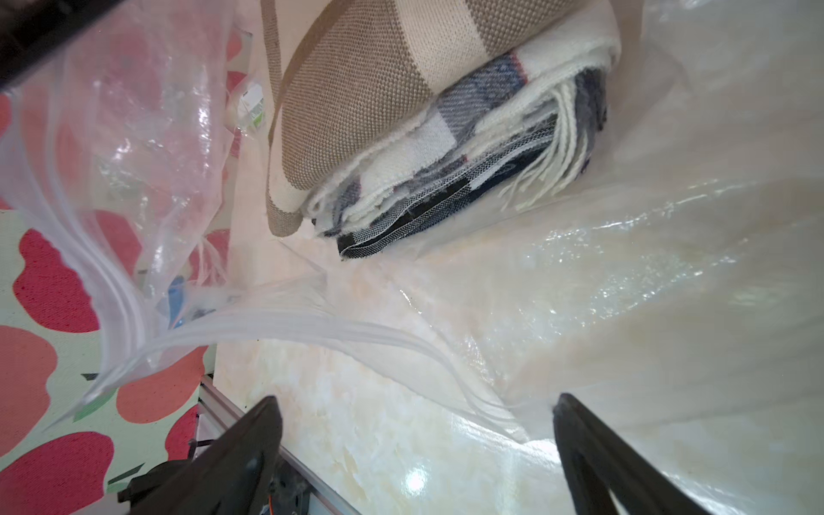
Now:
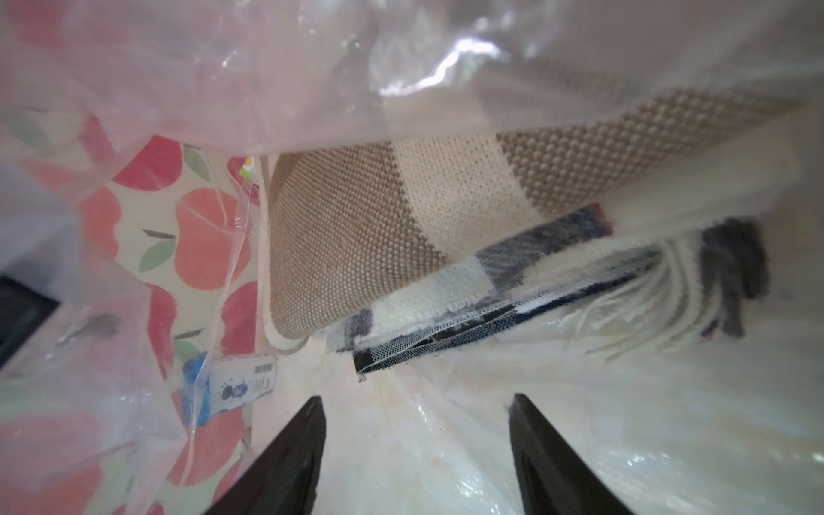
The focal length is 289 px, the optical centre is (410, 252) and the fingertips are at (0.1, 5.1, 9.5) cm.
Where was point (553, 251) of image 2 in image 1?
[494, 106]
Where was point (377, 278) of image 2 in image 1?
[379, 105]
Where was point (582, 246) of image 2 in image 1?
[511, 98]
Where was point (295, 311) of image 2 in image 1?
[308, 152]
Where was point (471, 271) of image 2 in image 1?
[440, 134]
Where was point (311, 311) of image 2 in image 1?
[322, 148]
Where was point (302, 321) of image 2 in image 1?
[313, 160]
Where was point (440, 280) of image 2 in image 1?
[417, 146]
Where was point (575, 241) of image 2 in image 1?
[508, 97]
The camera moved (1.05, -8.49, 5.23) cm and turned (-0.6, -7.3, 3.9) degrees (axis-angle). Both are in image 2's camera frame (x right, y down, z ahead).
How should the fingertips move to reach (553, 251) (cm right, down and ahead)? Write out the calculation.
Same point in image 1: (494, 106)
Lens distortion: small, but non-square pixels can throw off triangulation
Depth by eye: about 10.8 cm
Right of the camera = (x - centre x) * depth / focal length = (553 - 410) * 10.8 / 289 = 5.3 cm
Down from the camera = (y - centre y) * depth / focal length = (251 - 252) * 10.8 / 289 = 0.0 cm
From the fingertips = (right, down, depth) - fingertips = (5.3, 0.0, 10.8) - (0.1, 5.1, 9.5) = (5.2, -5.1, 1.3) cm
Between the fingers? no
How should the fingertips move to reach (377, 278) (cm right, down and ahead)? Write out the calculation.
Same point in image 1: (379, 105)
Lens distortion: small, but non-square pixels can throw off triangulation
Depth by eye: about 10.8 cm
Right of the camera = (x - centre x) * depth / focal length = (377 - 410) * 10.8 / 289 = -1.2 cm
Down from the camera = (y - centre y) * depth / focal length = (278 - 252) * 10.8 / 289 = 1.0 cm
From the fingertips = (right, down, depth) - fingertips = (-1.2, 1.0, 10.8) - (0.1, 5.1, 9.5) = (-1.3, -4.1, 1.3) cm
Between the fingers? no
